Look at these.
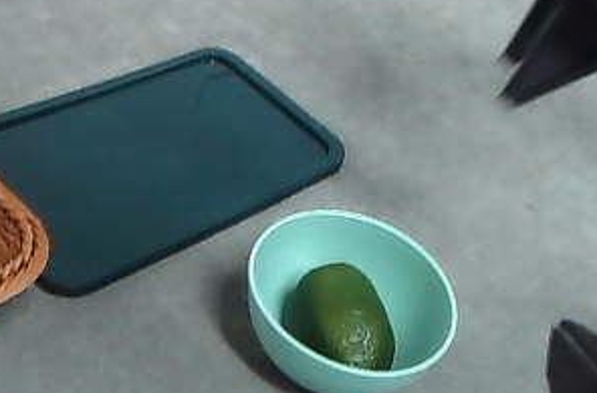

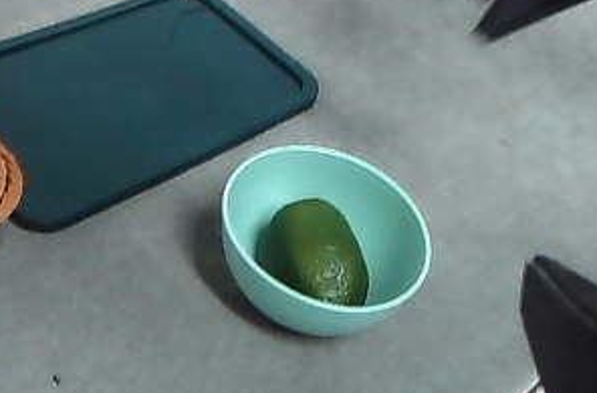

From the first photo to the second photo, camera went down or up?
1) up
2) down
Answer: 2)
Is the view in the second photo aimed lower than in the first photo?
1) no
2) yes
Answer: 2)
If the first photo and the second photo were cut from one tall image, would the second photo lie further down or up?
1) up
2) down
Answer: 2)
